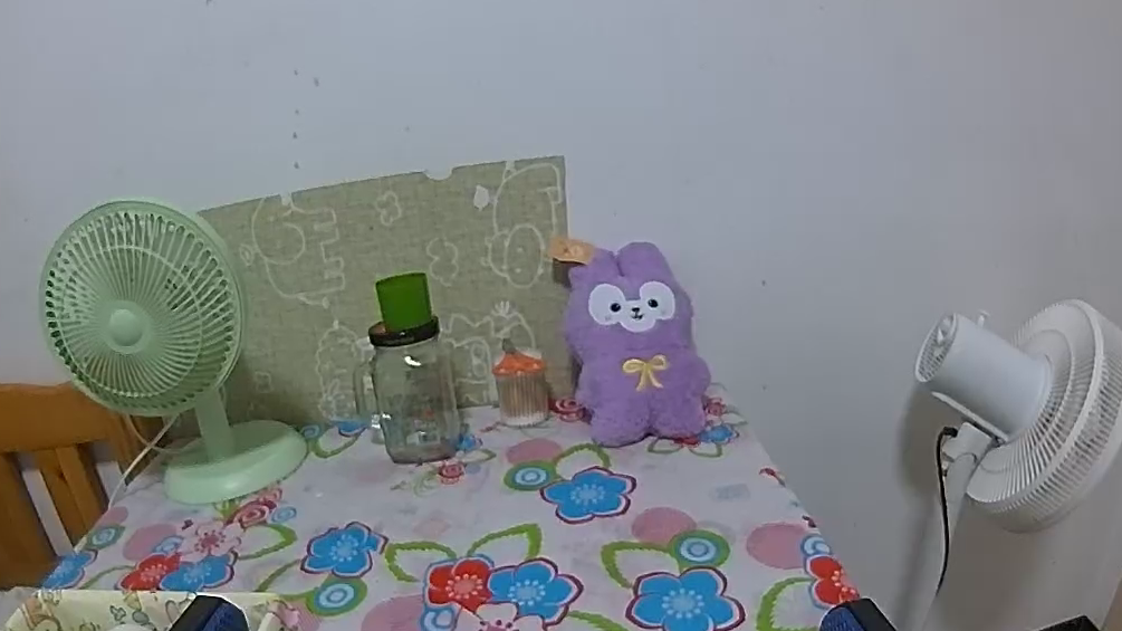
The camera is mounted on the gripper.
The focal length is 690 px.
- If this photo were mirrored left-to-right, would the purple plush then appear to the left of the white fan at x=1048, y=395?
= no
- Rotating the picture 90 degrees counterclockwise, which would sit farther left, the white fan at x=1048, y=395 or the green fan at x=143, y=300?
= the green fan
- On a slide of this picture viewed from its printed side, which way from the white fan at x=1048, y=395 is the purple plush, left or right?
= left
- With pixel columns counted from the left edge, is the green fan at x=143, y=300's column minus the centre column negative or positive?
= negative
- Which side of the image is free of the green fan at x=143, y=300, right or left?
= right
